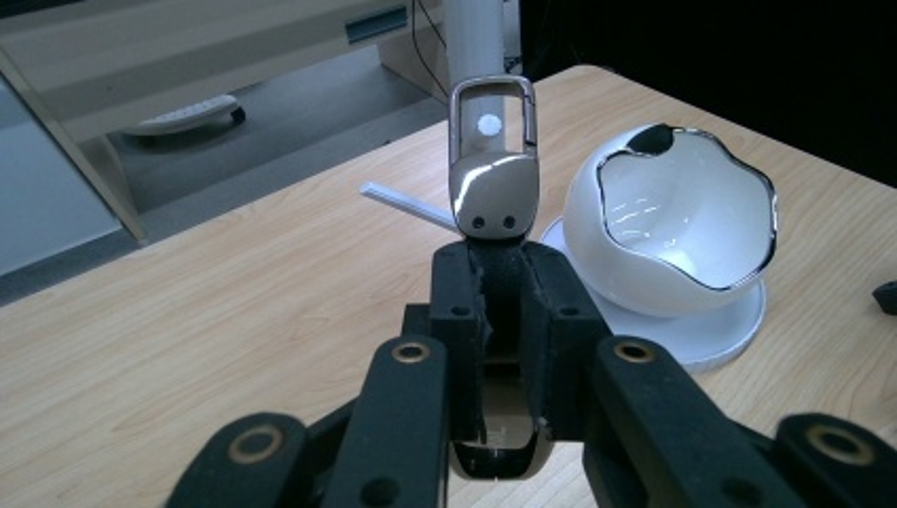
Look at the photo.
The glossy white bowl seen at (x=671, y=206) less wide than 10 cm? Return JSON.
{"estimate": false}
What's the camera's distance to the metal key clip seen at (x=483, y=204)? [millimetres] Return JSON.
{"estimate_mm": 112}
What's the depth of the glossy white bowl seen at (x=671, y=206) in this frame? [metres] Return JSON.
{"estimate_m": 0.351}
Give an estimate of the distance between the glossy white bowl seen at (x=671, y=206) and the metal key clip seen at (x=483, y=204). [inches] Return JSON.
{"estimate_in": 11.4}
